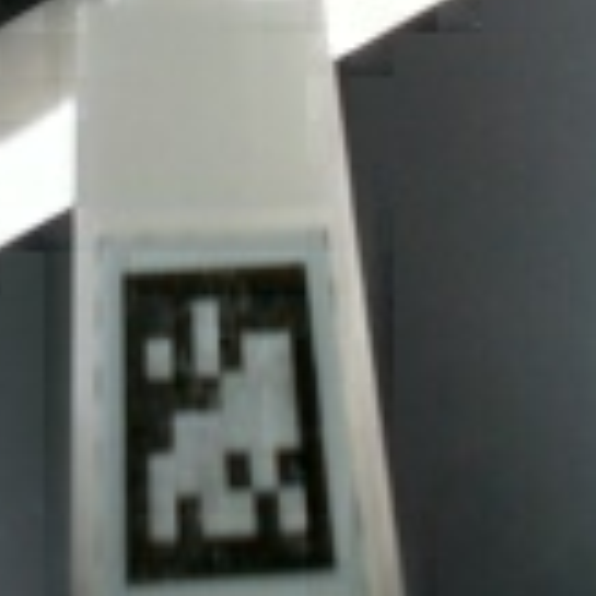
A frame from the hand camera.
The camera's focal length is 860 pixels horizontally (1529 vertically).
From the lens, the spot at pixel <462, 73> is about 0.287 m away.
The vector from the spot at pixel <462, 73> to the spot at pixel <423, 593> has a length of 0.176 m.
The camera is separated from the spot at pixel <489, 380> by 0.358 m.
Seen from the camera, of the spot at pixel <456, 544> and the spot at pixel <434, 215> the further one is the spot at pixel <456, 544>.
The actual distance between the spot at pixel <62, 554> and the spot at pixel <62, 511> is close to 0.017 m.
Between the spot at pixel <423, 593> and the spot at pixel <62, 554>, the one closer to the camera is the spot at pixel <62, 554>.
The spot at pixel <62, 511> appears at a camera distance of 0.345 m.
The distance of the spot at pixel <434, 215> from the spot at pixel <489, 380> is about 0.064 m.
